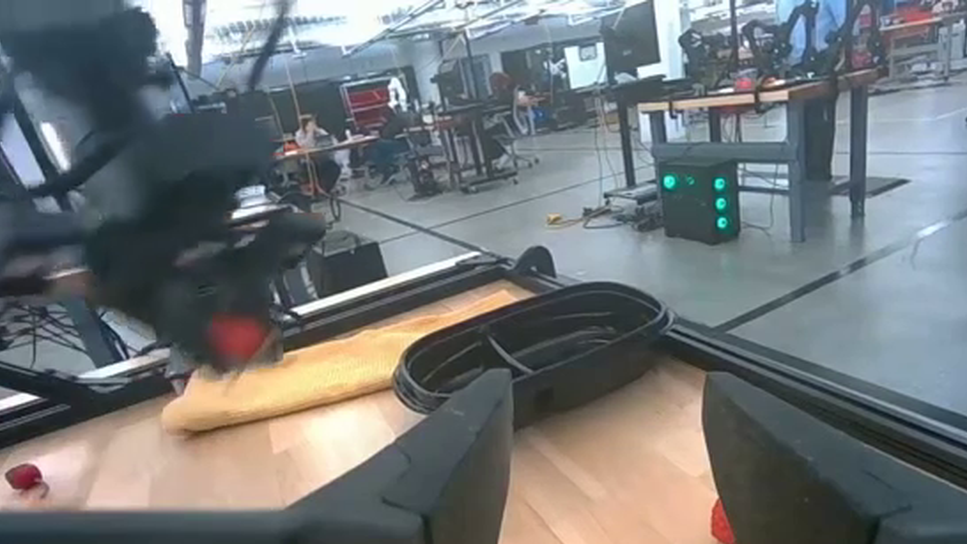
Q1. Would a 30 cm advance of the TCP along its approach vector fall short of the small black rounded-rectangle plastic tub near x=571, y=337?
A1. Yes

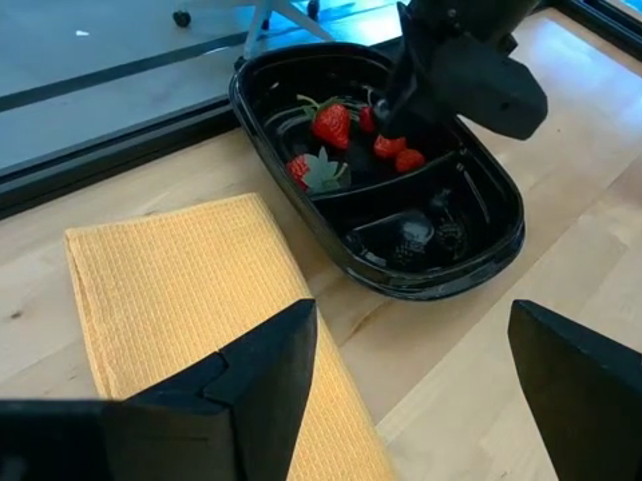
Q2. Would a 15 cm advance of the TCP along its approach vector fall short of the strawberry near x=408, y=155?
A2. Yes

